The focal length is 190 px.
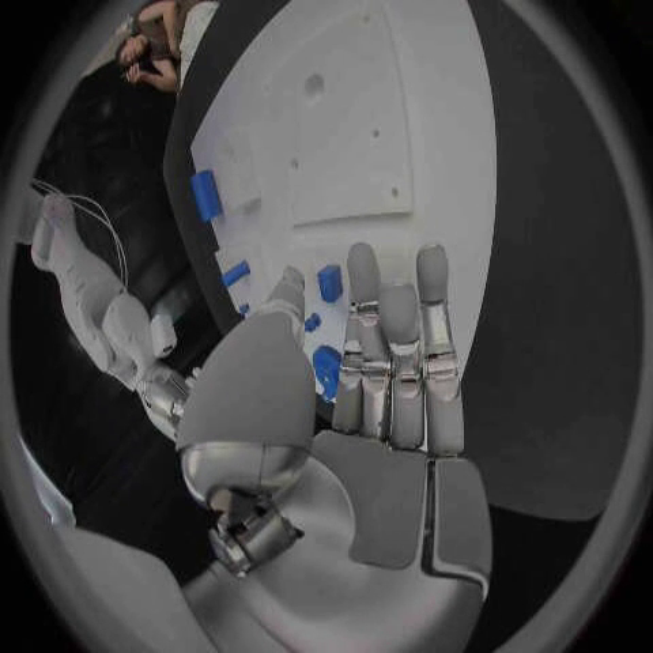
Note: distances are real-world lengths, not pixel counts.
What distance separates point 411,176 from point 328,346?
173 millimetres

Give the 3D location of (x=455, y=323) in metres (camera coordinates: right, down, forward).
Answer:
(0.092, -0.002, 0.121)

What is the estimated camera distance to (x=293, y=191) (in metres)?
0.141

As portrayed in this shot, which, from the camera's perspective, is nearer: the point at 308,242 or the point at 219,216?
the point at 308,242

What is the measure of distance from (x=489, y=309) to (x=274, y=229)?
0.205 metres

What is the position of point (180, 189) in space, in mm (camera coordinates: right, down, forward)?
(-368, -267, 316)

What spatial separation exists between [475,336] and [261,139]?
0.761 feet

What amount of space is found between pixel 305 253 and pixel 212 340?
3.698 ft

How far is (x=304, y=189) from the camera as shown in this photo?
13.5 centimetres

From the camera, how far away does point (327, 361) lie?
225 millimetres

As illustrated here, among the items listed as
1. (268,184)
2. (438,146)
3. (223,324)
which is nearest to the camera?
(438,146)

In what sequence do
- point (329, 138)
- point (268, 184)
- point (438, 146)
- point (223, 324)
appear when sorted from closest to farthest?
1. point (438, 146)
2. point (329, 138)
3. point (268, 184)
4. point (223, 324)

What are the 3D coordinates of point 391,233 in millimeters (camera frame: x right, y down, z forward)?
(42, -52, 121)

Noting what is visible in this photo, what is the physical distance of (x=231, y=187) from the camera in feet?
0.522

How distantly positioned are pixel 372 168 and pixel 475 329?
11.8 cm

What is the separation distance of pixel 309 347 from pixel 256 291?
0.100 metres

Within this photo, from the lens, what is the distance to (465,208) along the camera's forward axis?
85 millimetres

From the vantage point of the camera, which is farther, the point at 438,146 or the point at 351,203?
the point at 351,203

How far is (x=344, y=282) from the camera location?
0.529 feet

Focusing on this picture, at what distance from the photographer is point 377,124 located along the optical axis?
8.4 cm

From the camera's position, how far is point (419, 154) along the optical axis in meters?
0.086

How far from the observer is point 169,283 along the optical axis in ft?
2.517

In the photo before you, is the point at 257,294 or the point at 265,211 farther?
the point at 257,294
